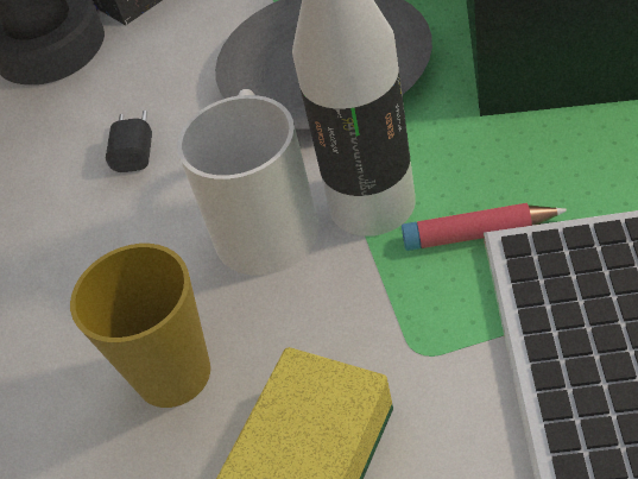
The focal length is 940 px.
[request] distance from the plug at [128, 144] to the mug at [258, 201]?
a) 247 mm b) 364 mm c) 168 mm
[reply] c
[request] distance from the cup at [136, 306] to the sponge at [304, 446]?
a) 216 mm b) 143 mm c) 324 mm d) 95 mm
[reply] b
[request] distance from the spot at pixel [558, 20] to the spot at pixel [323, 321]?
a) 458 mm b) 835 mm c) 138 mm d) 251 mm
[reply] d
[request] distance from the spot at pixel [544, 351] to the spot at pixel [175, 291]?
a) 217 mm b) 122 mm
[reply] a
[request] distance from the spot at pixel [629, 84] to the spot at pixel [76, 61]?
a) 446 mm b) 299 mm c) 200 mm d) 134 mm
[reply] a
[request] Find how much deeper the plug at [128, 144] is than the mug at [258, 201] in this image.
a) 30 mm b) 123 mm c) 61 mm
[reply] b
